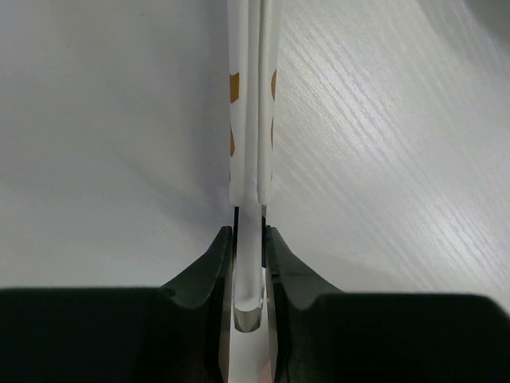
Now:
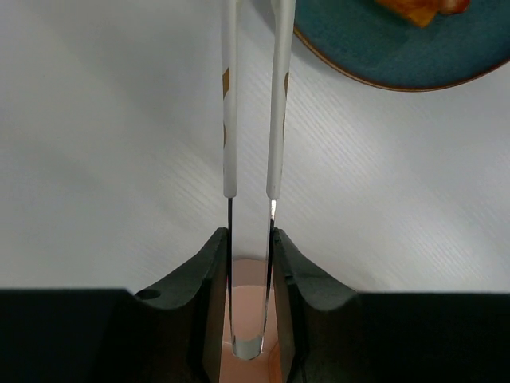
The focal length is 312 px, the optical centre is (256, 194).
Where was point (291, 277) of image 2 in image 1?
on the gripper
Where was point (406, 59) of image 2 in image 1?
out of view
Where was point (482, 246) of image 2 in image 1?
out of view
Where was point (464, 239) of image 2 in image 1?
out of view
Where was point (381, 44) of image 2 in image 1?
out of view
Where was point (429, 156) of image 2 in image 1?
out of view
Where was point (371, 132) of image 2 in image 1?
out of view
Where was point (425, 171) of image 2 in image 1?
out of view
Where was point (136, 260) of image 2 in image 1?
hidden
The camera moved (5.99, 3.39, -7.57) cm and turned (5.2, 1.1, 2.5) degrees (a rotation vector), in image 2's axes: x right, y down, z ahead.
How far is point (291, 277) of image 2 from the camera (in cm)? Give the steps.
Same point in image 1: it moves with the camera, so can't triangulate
Estimated depth: about 8.7 cm
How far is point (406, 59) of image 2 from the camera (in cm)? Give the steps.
Same point in image 1: out of view, so can't triangulate
Estimated depth: about 19.3 cm
